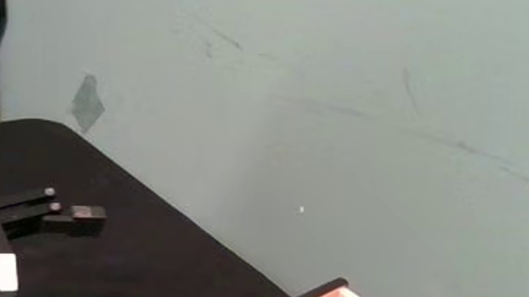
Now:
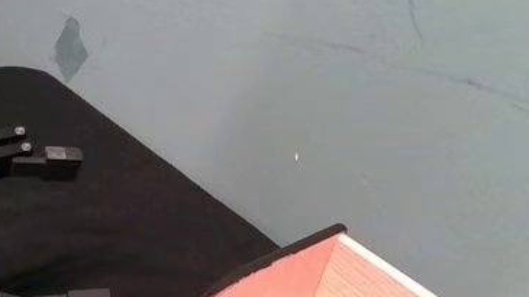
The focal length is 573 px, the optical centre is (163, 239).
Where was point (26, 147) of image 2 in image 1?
[55, 206]
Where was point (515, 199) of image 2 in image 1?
[506, 253]
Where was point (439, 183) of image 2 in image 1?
[436, 236]
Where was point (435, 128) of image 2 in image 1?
[431, 186]
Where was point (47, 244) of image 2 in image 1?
[66, 290]
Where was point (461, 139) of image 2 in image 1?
[455, 197]
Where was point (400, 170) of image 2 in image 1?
[399, 224]
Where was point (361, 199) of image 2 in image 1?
[363, 250]
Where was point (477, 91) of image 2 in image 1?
[468, 154]
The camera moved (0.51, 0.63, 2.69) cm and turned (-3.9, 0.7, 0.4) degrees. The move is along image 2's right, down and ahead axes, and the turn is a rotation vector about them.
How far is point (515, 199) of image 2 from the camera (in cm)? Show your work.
In image 1: (506, 253)
Lens distortion: small
With the camera's turn undone = (506, 253) rotated by (3.9, -0.7, -0.4) degrees = (497, 212)
Parallax in x = 497 − 515 = -18 px
Pixels from centre = 497 − 163 = 334 px
Depth = (focal length × move right − pixels from centre × move ahead) / parallax = (573 × 0.51 − 334 × 2.69) / (-18) = (292.23 − 898.46) / (-18) = -606.23 / (-18) = 33.7 cm
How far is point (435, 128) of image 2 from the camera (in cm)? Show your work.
In image 1: (431, 186)
Lens distortion: small
With the camera's turn undone = (431, 186) rotated by (3.9, -0.7, -0.4) degrees = (424, 145)
Parallax in y = 145 − 128 = 17 px
Pixels from centre = 145 − 239 = -94 px
Depth = (focal length × move down − pixels from centre × move ahead) / parallax = (573 × 0.63 − (-94) × 2.69) / 17 = (360.99 − (-252.86)) / 17 = 613.85 / 17 = 36.1 cm
